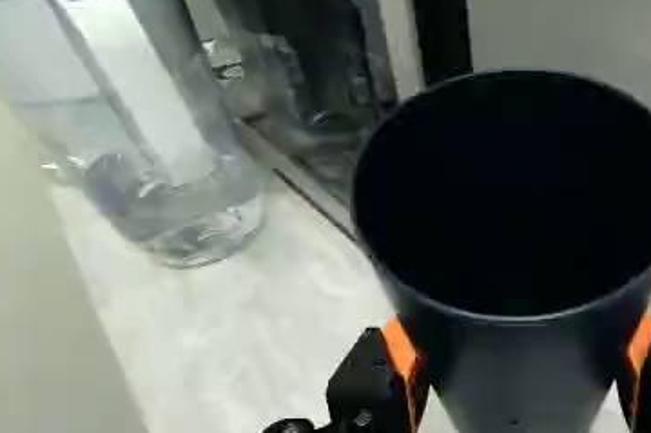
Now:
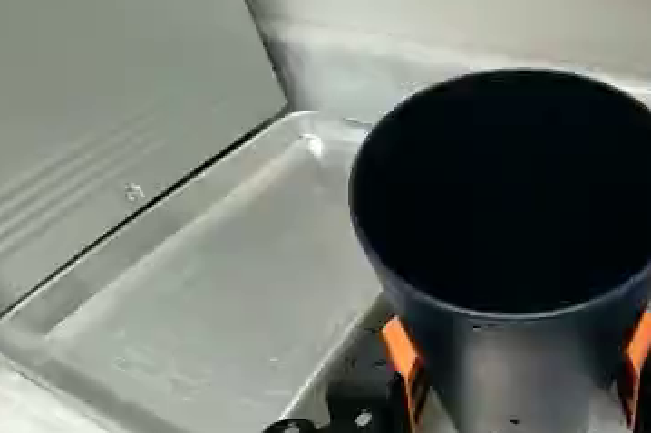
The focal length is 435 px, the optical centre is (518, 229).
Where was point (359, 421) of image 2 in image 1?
on the gripper
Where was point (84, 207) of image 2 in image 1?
hidden
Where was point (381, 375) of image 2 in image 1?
on the gripper
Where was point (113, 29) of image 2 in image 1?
out of view
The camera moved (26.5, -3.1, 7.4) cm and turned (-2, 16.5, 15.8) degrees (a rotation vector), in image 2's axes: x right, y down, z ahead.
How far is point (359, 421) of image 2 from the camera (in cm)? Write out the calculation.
In image 1: it moves with the camera, so can't triangulate
Estimated depth ≈ 12.0 cm
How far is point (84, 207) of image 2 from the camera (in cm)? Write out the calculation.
In image 1: hidden, so can't triangulate
Estimated depth ≈ 31.5 cm
